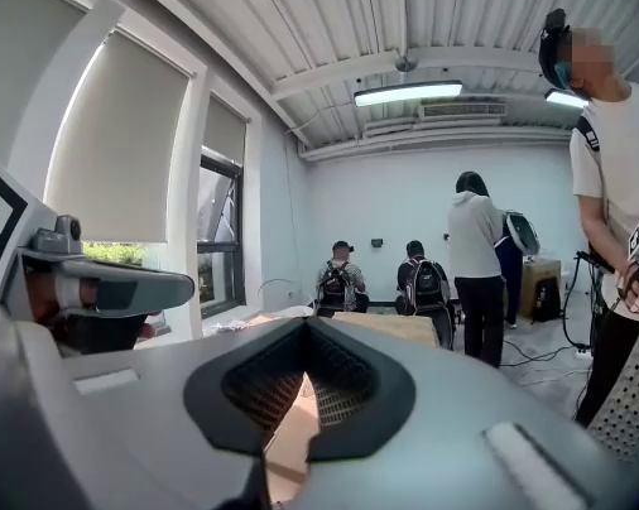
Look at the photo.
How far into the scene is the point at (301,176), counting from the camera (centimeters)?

I'd say 292 centimeters.

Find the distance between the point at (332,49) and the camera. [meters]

Approximately 1.21 meters.

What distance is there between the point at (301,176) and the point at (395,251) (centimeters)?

~195 centimeters

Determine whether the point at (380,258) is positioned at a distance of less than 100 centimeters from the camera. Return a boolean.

False

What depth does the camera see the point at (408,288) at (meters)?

I'd say 1.62 meters.

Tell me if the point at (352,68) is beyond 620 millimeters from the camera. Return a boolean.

True

